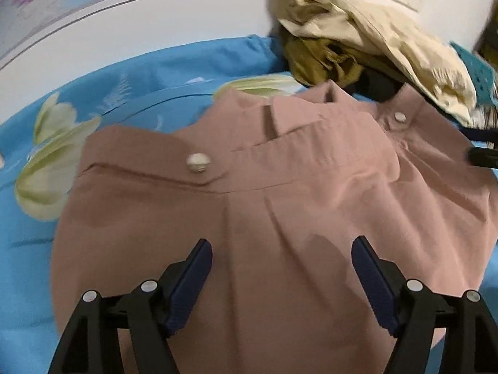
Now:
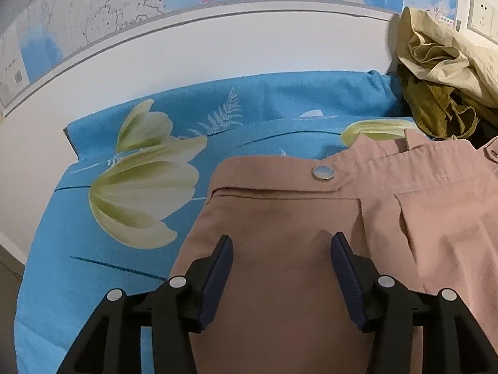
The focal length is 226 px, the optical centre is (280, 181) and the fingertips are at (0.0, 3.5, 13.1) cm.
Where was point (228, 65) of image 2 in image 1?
[118, 49]
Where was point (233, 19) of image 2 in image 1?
[121, 9]
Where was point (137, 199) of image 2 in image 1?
[50, 181]
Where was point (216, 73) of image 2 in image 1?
[109, 59]
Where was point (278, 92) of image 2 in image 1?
[163, 66]
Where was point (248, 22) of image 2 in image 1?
[134, 9]
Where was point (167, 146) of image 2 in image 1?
[70, 131]
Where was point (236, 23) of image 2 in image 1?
[124, 11]
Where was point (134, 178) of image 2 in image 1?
[47, 164]
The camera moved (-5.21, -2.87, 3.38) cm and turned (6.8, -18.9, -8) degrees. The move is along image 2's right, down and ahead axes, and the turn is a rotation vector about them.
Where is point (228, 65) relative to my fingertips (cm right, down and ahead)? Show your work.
In image 1: (118, 49)
Lens distortion: too large to triangulate
Depth ≈ 27.4 cm
Right of the camera ≈ -7.1 cm
Down from the camera ≈ -16.0 cm
From the fingertips = (right, down, depth) - fingertips = (-7.1, -16.0, 27.4) - (0.0, 3.5, 13.1) = (-7.1, -19.5, 14.3) cm
Would closing now pinch that exact spot? no
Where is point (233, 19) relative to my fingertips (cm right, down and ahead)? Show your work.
In image 1: (121, 9)
Lens distortion: too large to triangulate
Depth ≈ 22.9 cm
Right of the camera ≈ -5.9 cm
Down from the camera ≈ -20.6 cm
From the fingertips = (right, down, depth) - fingertips = (-5.9, -20.6, 22.9) - (0.0, 3.5, 13.1) = (-5.9, -24.1, 9.8) cm
Would closing now pinch that exact spot? no
